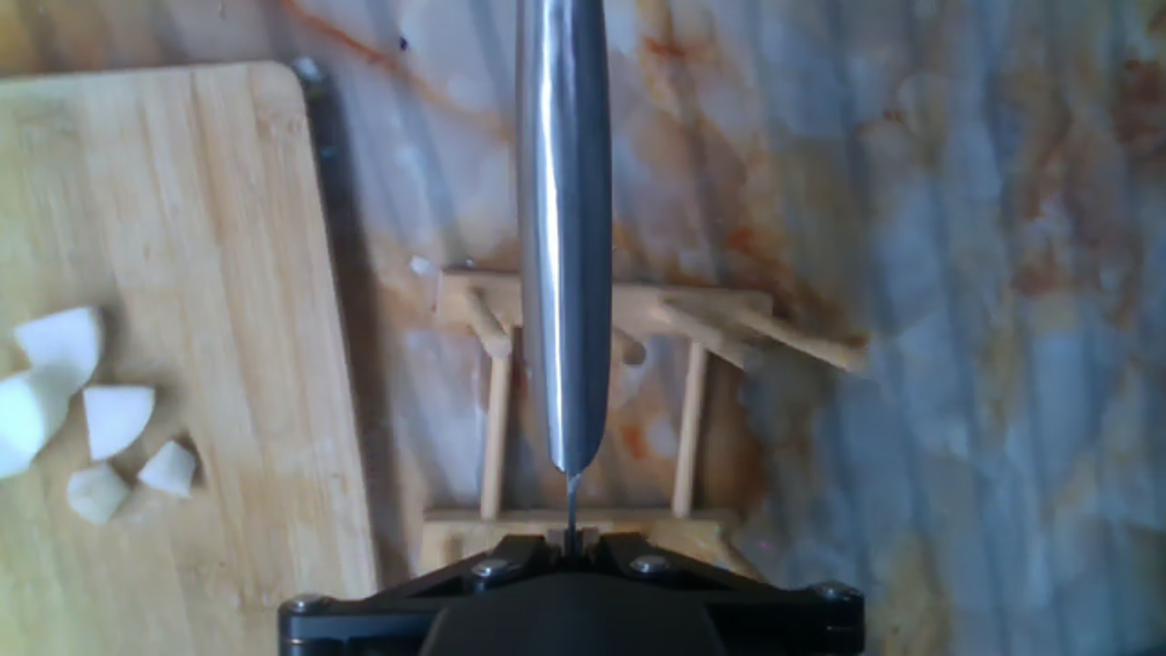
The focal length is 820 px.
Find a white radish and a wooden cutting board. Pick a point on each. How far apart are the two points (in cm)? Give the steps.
White radish: pixel (119, 403), depth ≈ 30.9 cm
Wooden cutting board: pixel (164, 217), depth ≈ 31.0 cm
Difference in the image plane ≈ 7.1 cm
Depth difference = 31.0 - 30.9 = 0.1 cm
Distance = √(difference in the image plane² + depth difference²) = √(7.1² + 0.1²) = 7.1 cm
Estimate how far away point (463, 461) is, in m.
0.379
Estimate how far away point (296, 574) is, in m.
0.348
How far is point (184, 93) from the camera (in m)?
0.304
